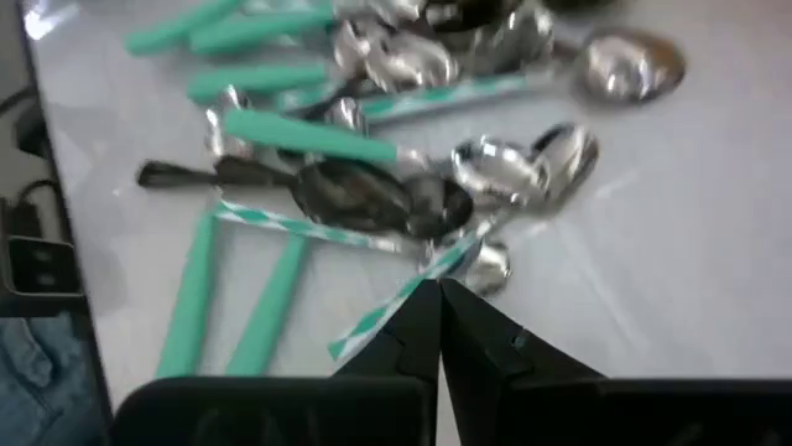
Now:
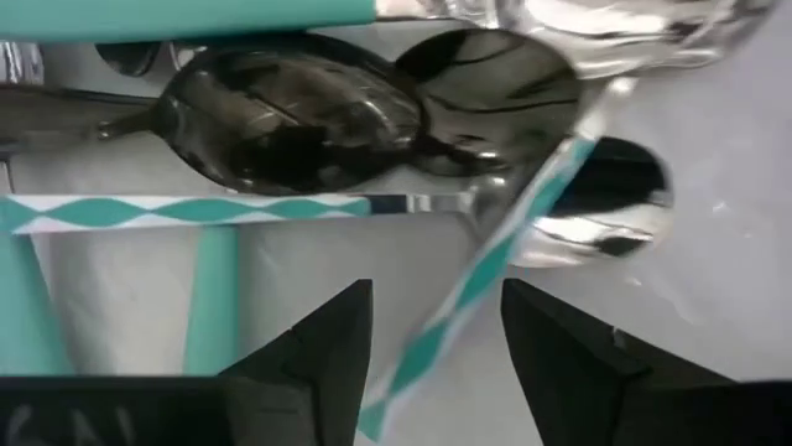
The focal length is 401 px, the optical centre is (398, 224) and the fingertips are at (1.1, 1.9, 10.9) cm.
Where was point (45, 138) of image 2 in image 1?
[245, 180]
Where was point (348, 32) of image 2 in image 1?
[384, 165]
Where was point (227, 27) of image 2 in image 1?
[331, 153]
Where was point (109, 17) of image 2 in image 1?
[284, 138]
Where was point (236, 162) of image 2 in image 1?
[317, 208]
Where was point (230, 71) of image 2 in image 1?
[328, 170]
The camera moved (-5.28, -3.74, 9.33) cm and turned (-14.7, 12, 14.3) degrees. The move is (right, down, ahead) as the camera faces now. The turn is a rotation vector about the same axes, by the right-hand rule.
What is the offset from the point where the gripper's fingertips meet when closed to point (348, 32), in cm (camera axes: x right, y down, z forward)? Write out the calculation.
Match in image 1: (384, 165)
Lens distortion: small
Corrected for the turn = (384, 165) rotated by (14.7, -12, -14.3) degrees = (264, 67)
Shift in x = 264 - 348 = -84 px
Pixels from centre = 264 - 398 = -134 px
Depth = (focal length * move right - pixels from centre * move ahead) / shift = (401 * (-5.28) - (-134) * 9.33) / (-84) = (-2117.28 - (-1250.22)) / (-84) = -867.06 / (-84) = 10.3 cm
Right of the camera = (x - centre x) * depth / focal length = (348 - 398) * 10.3 / 401 = -1.3 cm
Down from the camera = (y - centre y) * depth / focal length = (32 - 224) * 10.3 / 401 = -4.9 cm
Offset = (right, down, depth) - fingertips = (-1.3, -4.9, 10.3) - (1.1, 1.9, 10.9) = (-2.4, -6.8, -0.6) cm
Between the fingers? no
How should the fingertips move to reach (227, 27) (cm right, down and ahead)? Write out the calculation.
Match in image 1: (331, 153)
Lens distortion: too large to triangulate
Estimated depth: about 10.2 cm
Right of the camera = (x - centre x) * depth / focal length = (227 - 398) * 10.2 / 401 = -4.3 cm
Down from the camera = (y - centre y) * depth / focal length = (27 - 224) * 10.2 / 401 = -5.0 cm
Offset = (right, down, depth) - fingertips = (-4.3, -5.0, 10.2) - (1.1, 1.9, 10.9) = (-5.4, -6.9, -0.7) cm
Between the fingers? no
